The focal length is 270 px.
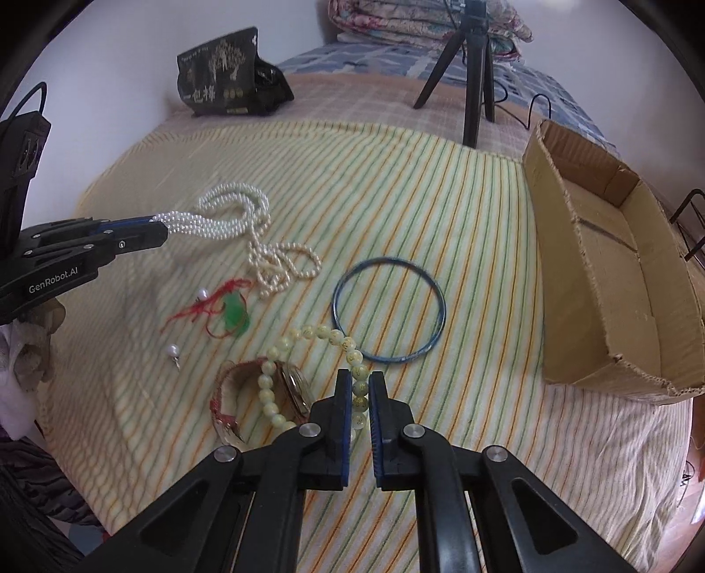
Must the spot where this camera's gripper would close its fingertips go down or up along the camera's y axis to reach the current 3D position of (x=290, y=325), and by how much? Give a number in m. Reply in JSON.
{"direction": "up", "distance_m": 0.025}

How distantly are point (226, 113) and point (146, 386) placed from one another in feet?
1.346

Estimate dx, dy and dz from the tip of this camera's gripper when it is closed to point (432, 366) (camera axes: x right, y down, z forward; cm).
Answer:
(4.2, -0.2, 1.8)

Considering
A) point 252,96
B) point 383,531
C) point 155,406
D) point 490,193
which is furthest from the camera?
point 252,96

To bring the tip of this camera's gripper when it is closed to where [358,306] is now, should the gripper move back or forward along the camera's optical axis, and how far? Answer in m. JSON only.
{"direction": "forward", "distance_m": 0.036}

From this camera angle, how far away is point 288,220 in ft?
0.653

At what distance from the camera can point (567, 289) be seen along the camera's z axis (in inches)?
4.69

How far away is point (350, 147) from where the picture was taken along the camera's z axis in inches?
9.51

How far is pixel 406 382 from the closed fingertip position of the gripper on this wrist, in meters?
0.032

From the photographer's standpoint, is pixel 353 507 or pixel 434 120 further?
pixel 434 120

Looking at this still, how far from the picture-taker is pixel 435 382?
0.470 feet

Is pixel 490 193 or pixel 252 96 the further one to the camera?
pixel 252 96

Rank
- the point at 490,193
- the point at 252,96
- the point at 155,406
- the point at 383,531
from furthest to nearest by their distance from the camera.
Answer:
the point at 252,96, the point at 490,193, the point at 155,406, the point at 383,531

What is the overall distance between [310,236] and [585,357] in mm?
190

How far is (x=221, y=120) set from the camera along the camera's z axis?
317 mm

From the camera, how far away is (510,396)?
0.136 metres

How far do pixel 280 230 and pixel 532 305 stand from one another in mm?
191

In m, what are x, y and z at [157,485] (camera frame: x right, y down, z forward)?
(-0.132, 0.120, 0.114)

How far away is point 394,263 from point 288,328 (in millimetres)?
80

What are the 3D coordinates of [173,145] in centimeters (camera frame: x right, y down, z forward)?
(-28.0, -24.8, 29.3)

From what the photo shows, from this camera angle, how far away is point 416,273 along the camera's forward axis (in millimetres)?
174

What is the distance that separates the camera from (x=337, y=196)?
20.9 cm

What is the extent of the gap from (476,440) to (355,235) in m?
0.155

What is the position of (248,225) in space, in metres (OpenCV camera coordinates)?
(-0.086, -0.065, 0.201)

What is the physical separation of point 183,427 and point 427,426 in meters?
0.149

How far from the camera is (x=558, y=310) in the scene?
5.14 inches

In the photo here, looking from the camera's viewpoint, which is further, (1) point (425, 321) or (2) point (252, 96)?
(2) point (252, 96)
